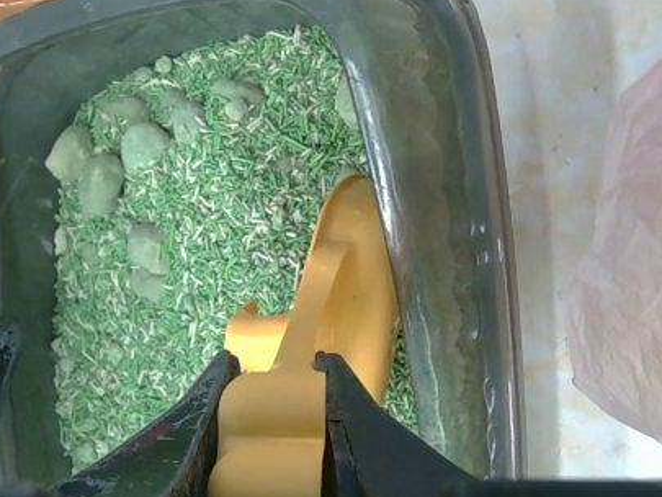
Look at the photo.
Looking through the camera, the point at (125, 386) is about 34 cm away.
The point at (125, 90) sits 35 cm from the camera.
In the depth comparison of the point at (558, 460) and the point at (455, 165), the closer one is the point at (455, 165).
A string stretched from the point at (125, 386) to the point at (125, 90) would measure 16 cm.
The point at (223, 412) lies at a distance from the point at (494, 33) of about 24 cm.
By my estimate, the point at (85, 381) is 35 cm from the camera.
Comparing the point at (223, 412) with the point at (494, 33), the object at greater depth is the point at (494, 33).
